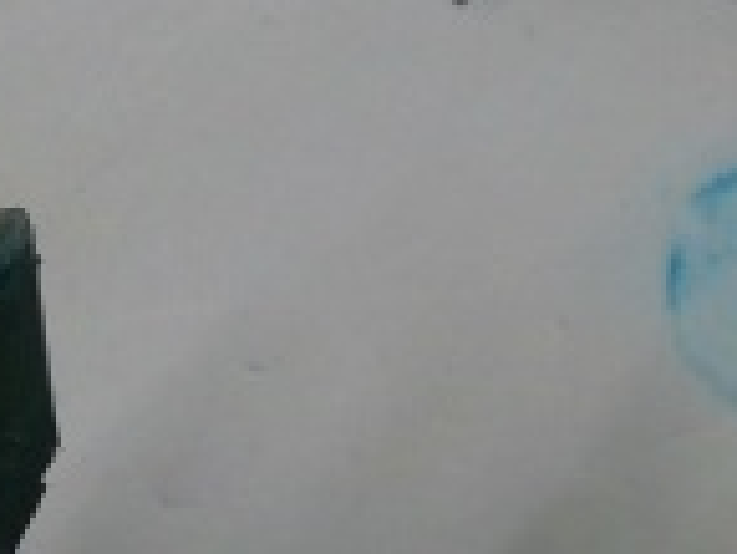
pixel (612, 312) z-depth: 16 cm
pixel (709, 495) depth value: 14 cm
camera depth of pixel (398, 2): 21 cm
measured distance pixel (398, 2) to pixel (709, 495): 11 cm
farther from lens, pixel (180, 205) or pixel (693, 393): pixel (180, 205)
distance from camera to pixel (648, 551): 14 cm
